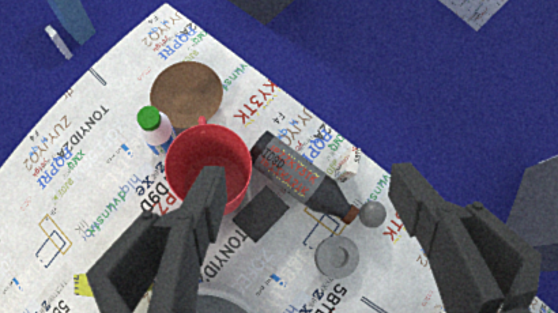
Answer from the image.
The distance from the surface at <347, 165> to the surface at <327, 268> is 15.4 centimetres.
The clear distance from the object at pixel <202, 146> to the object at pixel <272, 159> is 0.9 centimetres.
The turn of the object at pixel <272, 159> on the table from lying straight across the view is 36 deg.
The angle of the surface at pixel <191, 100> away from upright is 90 deg.
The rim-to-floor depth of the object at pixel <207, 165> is 12.9 centimetres.
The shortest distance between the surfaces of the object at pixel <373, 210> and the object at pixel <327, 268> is 3.0 centimetres.
